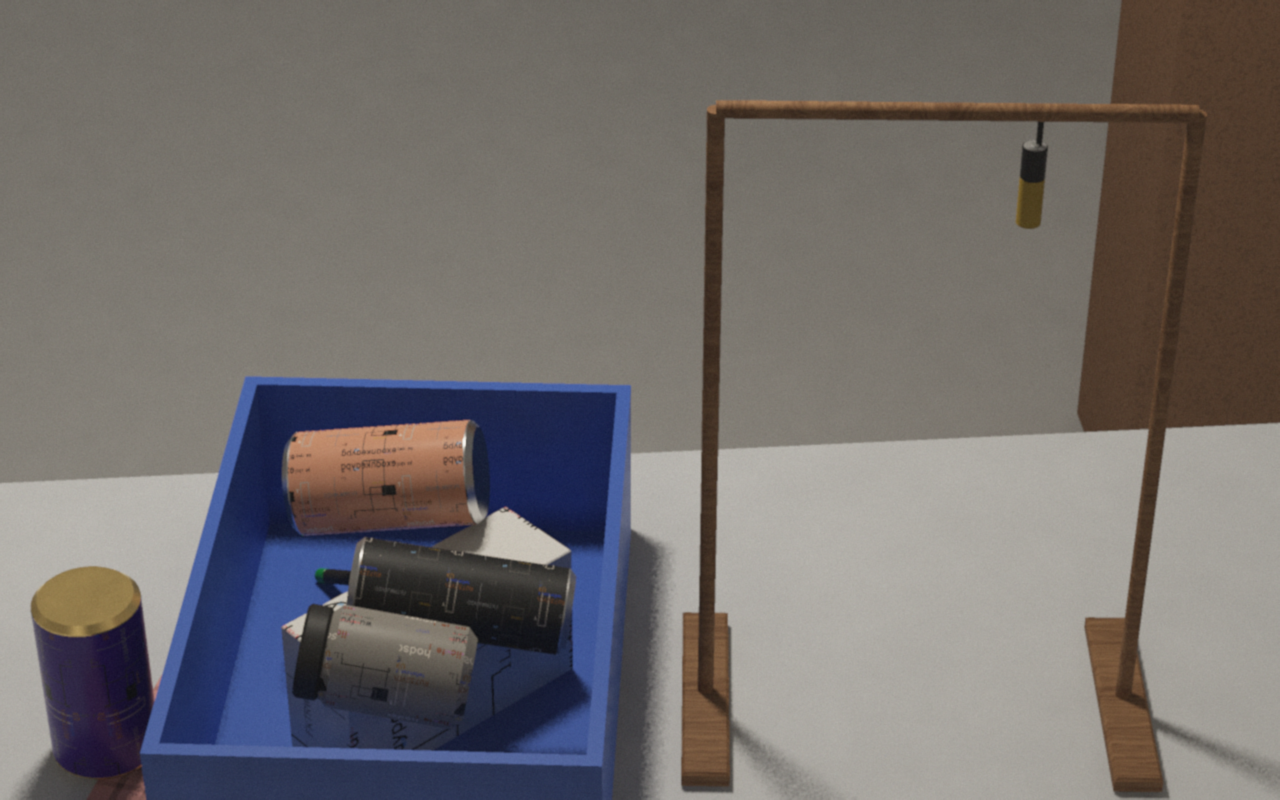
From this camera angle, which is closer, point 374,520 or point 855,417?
point 374,520

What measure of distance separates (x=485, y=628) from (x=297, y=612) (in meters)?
0.23

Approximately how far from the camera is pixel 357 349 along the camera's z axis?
3457 millimetres

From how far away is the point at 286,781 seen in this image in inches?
62.25

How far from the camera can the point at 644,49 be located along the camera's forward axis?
13.513 ft

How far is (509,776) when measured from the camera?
1.57m

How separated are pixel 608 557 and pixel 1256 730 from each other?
428 millimetres

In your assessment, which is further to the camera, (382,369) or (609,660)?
(382,369)

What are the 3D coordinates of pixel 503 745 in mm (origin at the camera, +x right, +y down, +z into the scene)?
(-86, 217, 1755)

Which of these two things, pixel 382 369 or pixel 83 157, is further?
pixel 83 157

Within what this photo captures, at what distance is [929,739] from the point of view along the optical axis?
5.790ft

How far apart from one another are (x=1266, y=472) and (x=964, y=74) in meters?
2.12

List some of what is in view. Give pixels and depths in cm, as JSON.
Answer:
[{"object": "battery", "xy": [1031, 184], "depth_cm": 156.4}]

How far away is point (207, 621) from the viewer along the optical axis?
5.644ft

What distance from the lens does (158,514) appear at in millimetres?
1960

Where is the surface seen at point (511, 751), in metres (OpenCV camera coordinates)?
(-0.080, 0.220, 1.750)

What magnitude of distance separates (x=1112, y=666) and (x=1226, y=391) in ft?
4.30

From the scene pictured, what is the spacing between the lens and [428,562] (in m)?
1.68
